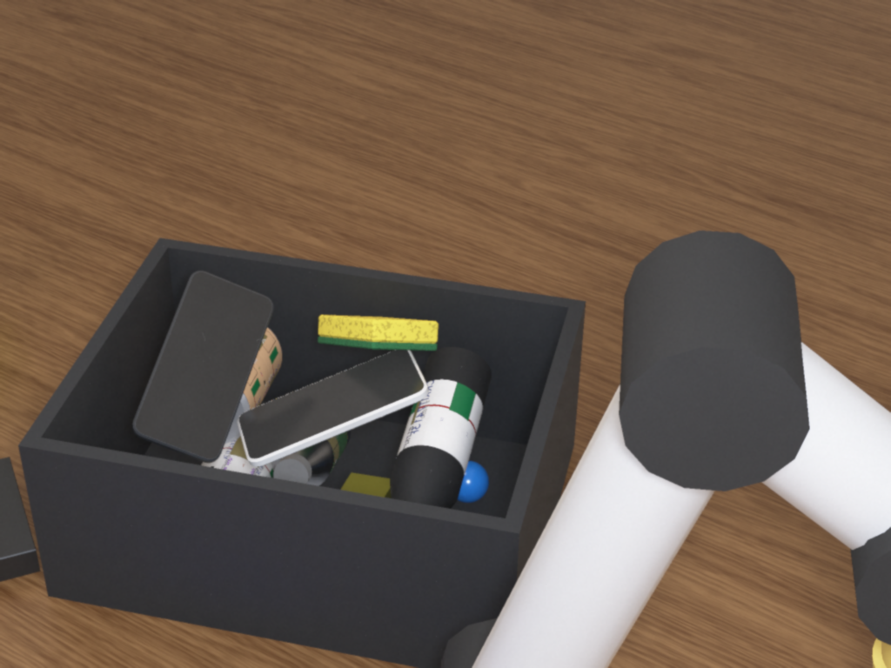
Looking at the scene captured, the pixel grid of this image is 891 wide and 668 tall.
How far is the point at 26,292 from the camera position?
170.7 centimetres

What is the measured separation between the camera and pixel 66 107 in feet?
6.632

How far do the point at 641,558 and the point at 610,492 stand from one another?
2.00 inches

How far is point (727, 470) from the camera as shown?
2.940 feet

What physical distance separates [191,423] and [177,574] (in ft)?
0.415

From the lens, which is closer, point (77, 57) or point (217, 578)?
point (217, 578)

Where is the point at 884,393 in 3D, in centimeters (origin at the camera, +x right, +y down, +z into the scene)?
(43.5, 5.9, 159.1)

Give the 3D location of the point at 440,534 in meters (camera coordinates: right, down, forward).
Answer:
(-0.004, 0.151, 1.207)

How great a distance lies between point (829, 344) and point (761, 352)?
2.738ft

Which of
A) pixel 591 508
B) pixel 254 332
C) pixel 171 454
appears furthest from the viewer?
pixel 171 454

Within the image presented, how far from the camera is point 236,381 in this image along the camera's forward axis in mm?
1367

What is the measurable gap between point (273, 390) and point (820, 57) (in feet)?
3.259

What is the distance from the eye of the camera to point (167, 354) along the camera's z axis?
1.356 m

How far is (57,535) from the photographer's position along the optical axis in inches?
51.61

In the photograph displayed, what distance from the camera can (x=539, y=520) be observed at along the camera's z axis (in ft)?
4.302

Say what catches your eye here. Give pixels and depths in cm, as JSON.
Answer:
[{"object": "sponge", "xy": [378, 332], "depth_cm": 134.0}, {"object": "bottle", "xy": [441, 429], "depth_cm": 136.7}]

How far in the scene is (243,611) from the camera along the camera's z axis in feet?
4.309

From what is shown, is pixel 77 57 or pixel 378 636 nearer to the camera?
pixel 378 636
